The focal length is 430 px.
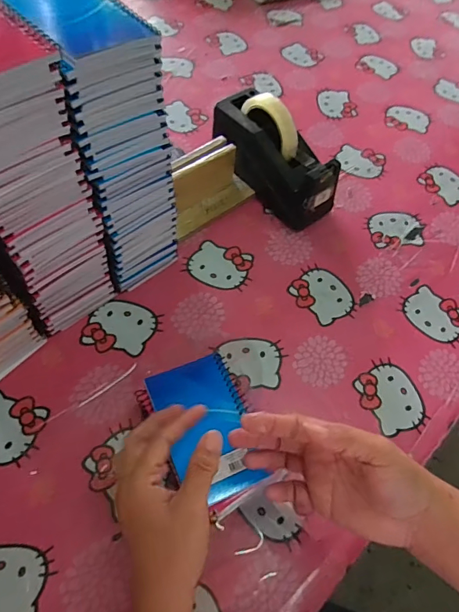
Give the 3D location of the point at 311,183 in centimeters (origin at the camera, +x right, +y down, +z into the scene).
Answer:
(10.8, -16.1, 56.2)

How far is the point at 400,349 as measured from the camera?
53.7 cm

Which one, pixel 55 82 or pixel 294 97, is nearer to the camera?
pixel 55 82

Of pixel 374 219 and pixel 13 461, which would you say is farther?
pixel 374 219

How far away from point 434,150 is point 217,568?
28.53 inches

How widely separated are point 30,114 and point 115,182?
0.385ft

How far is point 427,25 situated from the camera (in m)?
0.970

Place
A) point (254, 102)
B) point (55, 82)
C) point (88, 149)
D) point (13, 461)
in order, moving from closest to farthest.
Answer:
point (55, 82)
point (88, 149)
point (13, 461)
point (254, 102)

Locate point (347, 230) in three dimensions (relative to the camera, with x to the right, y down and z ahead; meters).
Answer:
(0.175, -0.111, 0.632)

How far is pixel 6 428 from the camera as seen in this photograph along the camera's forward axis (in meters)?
0.450

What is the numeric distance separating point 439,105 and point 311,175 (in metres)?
0.458

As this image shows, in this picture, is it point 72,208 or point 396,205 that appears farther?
point 396,205

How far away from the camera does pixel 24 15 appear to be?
30.5 cm

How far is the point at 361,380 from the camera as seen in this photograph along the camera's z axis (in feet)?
1.679

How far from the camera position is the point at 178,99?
76.4 centimetres

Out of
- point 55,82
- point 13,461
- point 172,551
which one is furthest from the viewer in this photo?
point 13,461

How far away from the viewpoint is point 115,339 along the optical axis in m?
0.511

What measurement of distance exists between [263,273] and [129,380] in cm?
22.4

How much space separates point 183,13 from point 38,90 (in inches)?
30.69

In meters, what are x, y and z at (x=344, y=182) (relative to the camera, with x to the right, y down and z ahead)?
(0.182, -0.196, 0.679)

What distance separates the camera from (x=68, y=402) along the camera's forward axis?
1.537 ft

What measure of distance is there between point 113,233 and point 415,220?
45.3 centimetres

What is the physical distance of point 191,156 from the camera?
0.575 m
